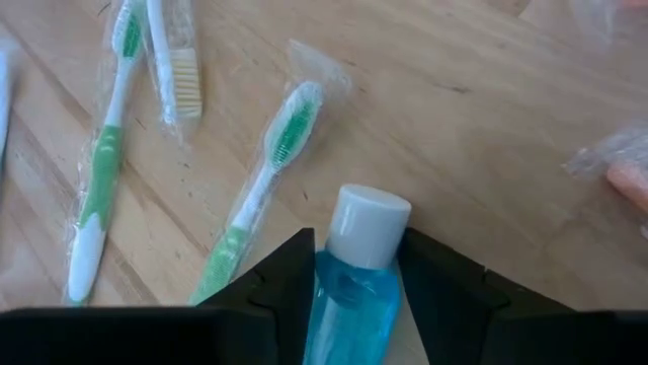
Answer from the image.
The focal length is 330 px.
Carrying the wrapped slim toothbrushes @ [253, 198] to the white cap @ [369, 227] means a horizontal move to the right in the frame.
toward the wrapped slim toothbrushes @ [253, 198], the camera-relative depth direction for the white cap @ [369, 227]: farther
